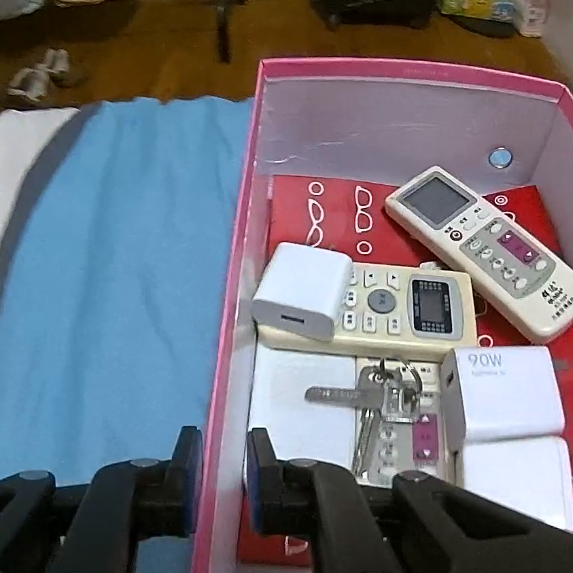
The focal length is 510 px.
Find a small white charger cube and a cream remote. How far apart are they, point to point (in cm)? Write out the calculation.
Small white charger cube: pixel (304, 281), depth ≈ 25.8 cm
Cream remote: pixel (515, 271), depth ≈ 26.5 cm
Difference across the image ≈ 13.1 cm
Depth difference = 26.5 - 25.8 = 0.7 cm
Total distance = √(difference across the image² + depth difference²) = √(13.1² + 0.7²) = 13.1 cm
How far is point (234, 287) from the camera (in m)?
0.217
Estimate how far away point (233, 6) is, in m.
1.408
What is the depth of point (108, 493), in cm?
8.7
